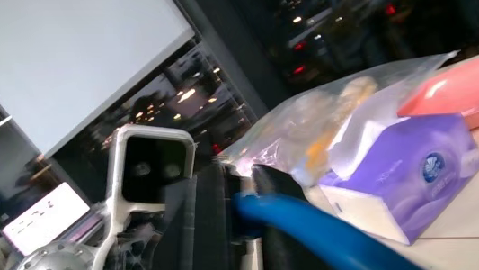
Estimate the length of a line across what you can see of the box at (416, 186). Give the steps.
Physical size ≈ 9.2 cm
Edge pixels: (376, 136), (438, 214)
Apparent size = √((438 - 376)² + (214 - 136)²) = 100 px
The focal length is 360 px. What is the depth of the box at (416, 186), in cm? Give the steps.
Distance from the camera = focal length × physical size / apparent size = 360 × 9.2 / 100 = 33.1 cm
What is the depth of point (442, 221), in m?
0.317
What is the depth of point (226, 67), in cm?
91.6
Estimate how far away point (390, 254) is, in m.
0.057
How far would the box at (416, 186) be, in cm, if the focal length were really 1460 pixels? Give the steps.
Distance from the camera = focal length × physical size / apparent size = 1460 × 9.2 / 100 = 134.3 cm
